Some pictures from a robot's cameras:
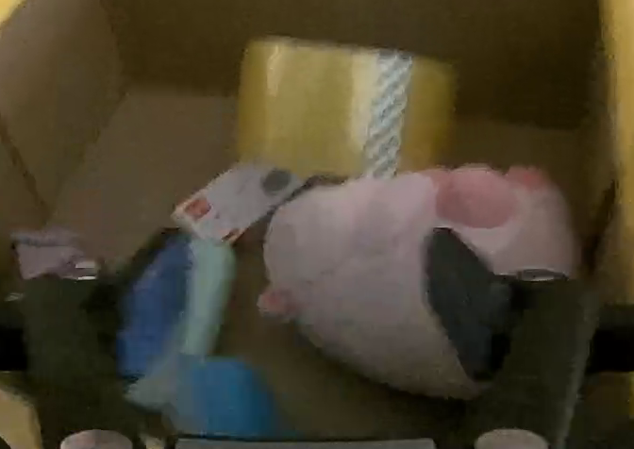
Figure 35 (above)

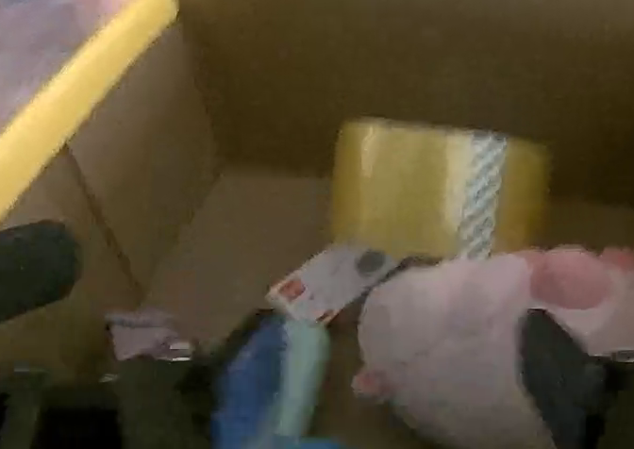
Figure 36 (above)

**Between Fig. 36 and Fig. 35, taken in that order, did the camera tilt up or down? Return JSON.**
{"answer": "down"}

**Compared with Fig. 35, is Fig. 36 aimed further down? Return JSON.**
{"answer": "no"}

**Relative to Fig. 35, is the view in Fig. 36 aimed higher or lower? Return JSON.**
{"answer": "higher"}

